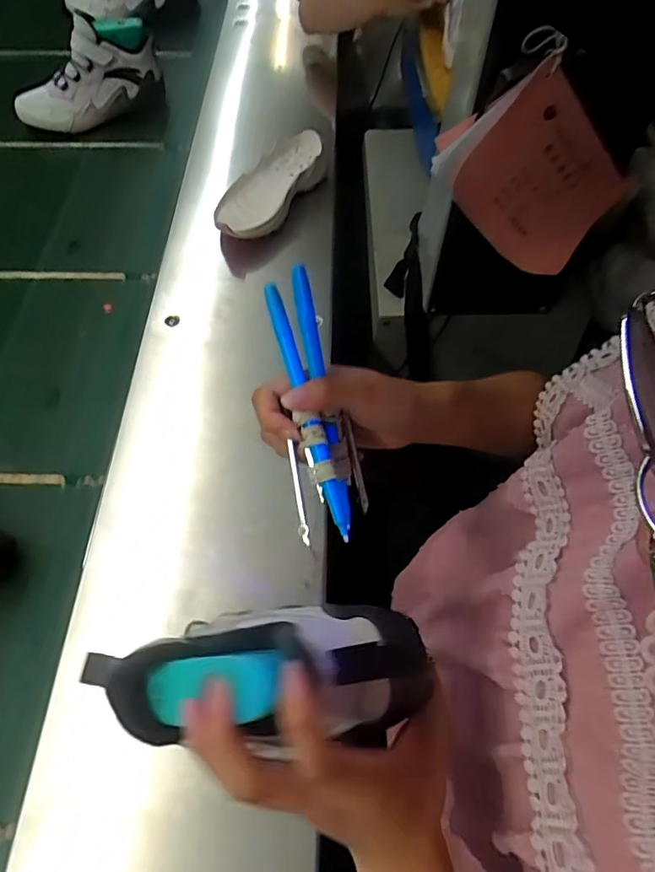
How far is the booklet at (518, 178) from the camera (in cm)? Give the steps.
Edges: (455, 126), (562, 269)
True span ≈ 18.0 cm
Span in the image = √((562 - 455)² + (269 - 126)²) = 179 px
Focal length ≈ 500 px
Depth = focal length × true span / span in the image = 500 × 18.0 / 179 = 50.3 cm
